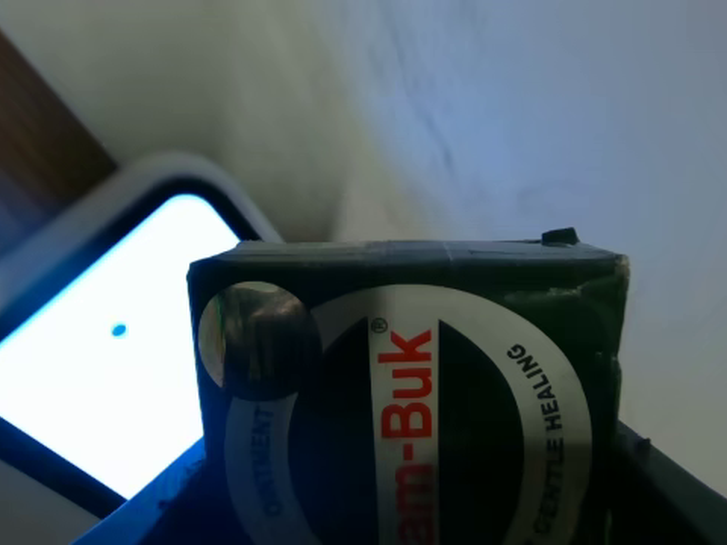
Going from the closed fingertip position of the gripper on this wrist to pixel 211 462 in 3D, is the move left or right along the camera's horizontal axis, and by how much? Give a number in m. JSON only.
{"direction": "left", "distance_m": 0.028}

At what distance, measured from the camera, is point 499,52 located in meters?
0.156

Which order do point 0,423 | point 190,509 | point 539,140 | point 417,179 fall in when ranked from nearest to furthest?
point 190,509
point 0,423
point 539,140
point 417,179

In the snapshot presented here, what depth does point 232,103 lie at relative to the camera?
0.638 ft

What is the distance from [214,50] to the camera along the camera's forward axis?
183 mm

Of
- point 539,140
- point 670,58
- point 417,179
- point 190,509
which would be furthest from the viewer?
point 417,179

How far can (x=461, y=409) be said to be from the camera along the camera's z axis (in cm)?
7.0

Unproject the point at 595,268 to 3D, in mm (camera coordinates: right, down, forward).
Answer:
(32, -1, 65)

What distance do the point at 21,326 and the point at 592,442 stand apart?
124 millimetres

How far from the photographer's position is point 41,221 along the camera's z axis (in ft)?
0.665

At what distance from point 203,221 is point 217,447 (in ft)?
0.309

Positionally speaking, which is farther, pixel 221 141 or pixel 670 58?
pixel 221 141

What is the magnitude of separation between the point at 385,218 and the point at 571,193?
7.4 cm

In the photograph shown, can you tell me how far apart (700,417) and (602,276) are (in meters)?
0.223

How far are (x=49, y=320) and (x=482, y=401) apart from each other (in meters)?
0.108

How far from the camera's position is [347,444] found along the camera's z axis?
0.237 feet

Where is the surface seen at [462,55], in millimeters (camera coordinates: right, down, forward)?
(33, -72, 160)

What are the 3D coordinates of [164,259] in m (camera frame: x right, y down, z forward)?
(-0.059, -0.004, 0.151)

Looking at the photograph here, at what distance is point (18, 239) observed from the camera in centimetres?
19.5

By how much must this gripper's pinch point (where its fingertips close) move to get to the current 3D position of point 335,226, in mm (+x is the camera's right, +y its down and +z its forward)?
(-17, -55, 123)

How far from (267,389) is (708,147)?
0.540ft

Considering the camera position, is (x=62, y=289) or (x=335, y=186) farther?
(x=335, y=186)

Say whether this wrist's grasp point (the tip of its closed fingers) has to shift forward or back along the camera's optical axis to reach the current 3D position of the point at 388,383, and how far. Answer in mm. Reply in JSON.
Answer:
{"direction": "back", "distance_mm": 25}

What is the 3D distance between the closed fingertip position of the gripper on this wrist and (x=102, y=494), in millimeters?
86

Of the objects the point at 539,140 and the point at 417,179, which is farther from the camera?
the point at 417,179

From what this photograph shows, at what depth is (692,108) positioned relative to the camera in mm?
150

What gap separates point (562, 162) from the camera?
0.171 m
